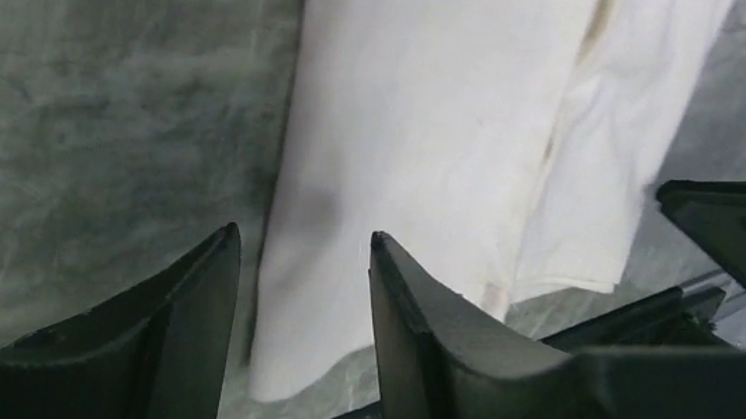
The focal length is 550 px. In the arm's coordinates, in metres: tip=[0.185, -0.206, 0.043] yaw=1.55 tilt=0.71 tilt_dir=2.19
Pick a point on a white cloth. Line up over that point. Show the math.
White cloth: pixel (465, 103)
Where the gripper would land: (246, 191)
Offset right in the image ≈ 0.092 m
Offset up in the image ≈ 0.012 m
Image right, in the arm's axes = (cos(yaw), sin(yaw)) = (cos(1.55), sin(1.55)) = (0.021, 1.000)
Image up, in the arm's axes = (-sin(yaw), cos(yaw)) = (-1.000, 0.021)
Move = offset right × image right + offset up × image up = 0.092 × (0.021, 1.000) + 0.012 × (-1.000, 0.021) = (-0.010, 0.092) m
New position = tip + move = (0.185, -0.206) + (-0.010, 0.092) = (0.175, -0.114) m
Distance to move = √((-0.010)² + 0.092²) = 0.093 m
Lined up before moving (within 0.02 m)? 0.093 ≥ 0.02, so no
